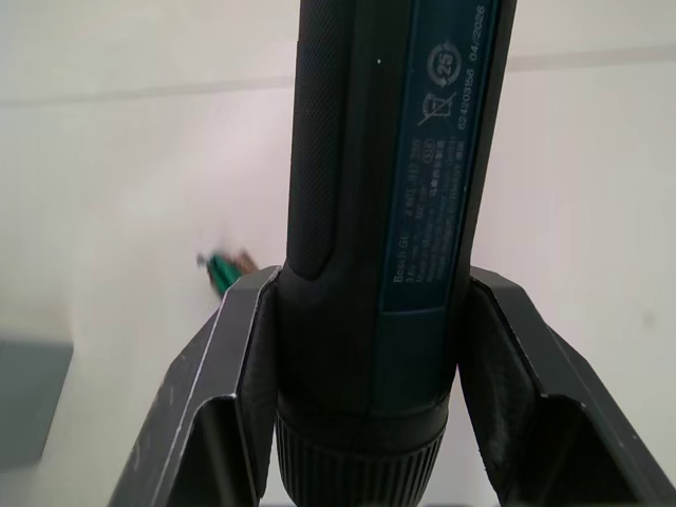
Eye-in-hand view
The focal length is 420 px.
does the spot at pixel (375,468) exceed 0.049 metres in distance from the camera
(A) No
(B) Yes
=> (B) Yes
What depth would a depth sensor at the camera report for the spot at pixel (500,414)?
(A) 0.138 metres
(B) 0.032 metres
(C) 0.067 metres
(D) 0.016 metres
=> (C) 0.067 metres
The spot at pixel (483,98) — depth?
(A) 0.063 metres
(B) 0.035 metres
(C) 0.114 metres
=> (A) 0.063 metres
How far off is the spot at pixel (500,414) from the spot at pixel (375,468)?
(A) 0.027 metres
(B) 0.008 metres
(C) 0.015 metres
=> (A) 0.027 metres
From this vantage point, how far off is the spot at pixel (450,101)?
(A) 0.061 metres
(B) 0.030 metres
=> (A) 0.061 metres
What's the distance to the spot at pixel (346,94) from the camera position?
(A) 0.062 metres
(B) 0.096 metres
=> (A) 0.062 metres
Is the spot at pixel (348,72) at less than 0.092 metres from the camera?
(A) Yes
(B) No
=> (A) Yes
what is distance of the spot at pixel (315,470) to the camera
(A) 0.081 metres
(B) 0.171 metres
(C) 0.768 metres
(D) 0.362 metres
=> (A) 0.081 metres
